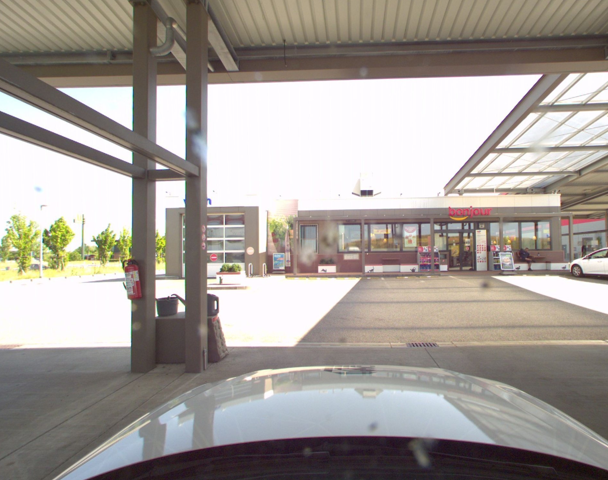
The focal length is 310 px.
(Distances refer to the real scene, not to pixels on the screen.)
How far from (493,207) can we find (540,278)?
214 inches

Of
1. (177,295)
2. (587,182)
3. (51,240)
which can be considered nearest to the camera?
(177,295)

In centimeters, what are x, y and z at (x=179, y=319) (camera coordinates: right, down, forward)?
(-167, 108, 453)

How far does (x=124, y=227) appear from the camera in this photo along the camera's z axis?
4035 centimetres

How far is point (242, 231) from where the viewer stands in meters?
21.3

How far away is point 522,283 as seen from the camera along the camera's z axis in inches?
454

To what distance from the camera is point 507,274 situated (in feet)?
47.8

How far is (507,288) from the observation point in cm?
1041

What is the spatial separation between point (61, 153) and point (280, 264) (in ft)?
49.8

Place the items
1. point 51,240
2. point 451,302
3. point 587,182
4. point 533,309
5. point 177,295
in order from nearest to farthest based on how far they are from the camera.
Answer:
point 177,295
point 533,309
point 451,302
point 587,182
point 51,240

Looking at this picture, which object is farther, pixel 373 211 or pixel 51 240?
pixel 51 240

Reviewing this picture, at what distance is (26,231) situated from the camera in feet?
89.1

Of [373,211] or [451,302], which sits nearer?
[451,302]

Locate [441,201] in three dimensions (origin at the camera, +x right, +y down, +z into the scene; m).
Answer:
(8.08, -2.23, 17.43)

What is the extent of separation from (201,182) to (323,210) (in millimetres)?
14526

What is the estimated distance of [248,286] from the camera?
40.1 feet

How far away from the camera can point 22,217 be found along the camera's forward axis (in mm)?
27085

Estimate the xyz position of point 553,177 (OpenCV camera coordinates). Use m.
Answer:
(13.99, -3.50, 15.90)

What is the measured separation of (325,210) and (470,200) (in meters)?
8.48

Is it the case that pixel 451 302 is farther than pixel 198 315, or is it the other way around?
pixel 451 302

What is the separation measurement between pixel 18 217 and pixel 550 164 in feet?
117

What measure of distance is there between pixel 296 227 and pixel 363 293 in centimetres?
877

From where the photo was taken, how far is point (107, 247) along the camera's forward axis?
43037mm
